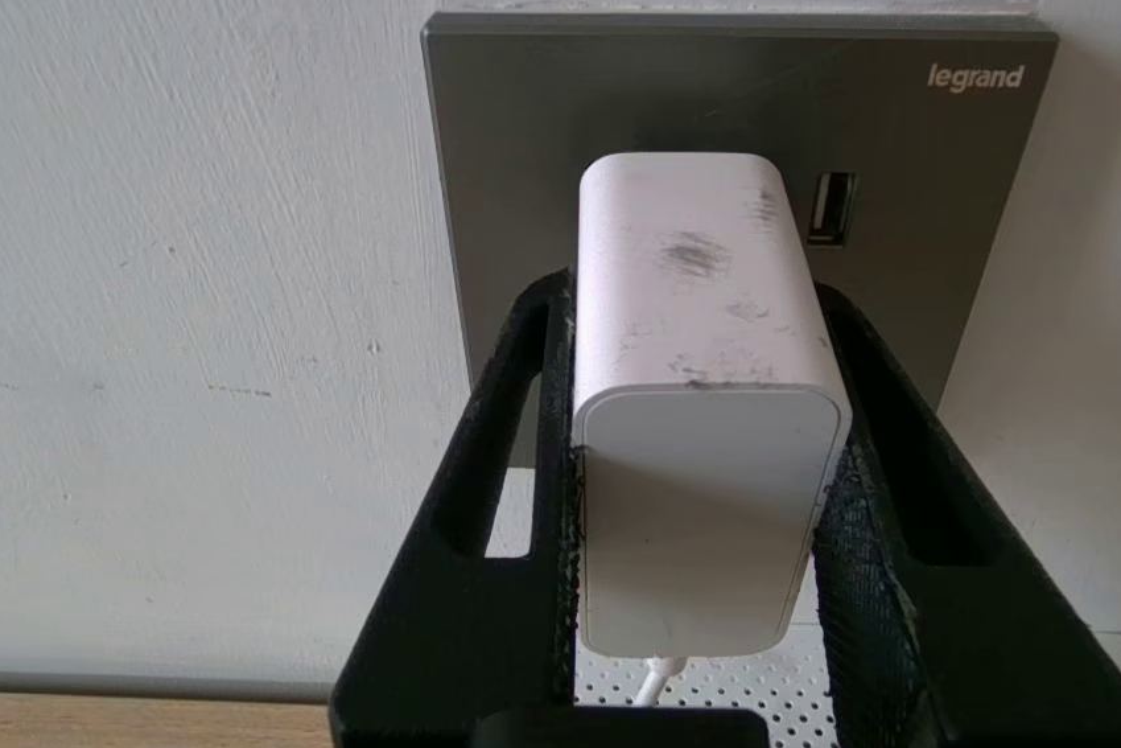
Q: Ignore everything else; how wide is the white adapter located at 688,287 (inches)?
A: 1.2in
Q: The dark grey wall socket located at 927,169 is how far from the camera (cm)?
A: 13.6cm
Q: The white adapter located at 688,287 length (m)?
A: 0.073m
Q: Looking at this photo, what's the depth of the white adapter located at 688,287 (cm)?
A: 10.4cm
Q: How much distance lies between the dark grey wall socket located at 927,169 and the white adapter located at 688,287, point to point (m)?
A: 0.056m
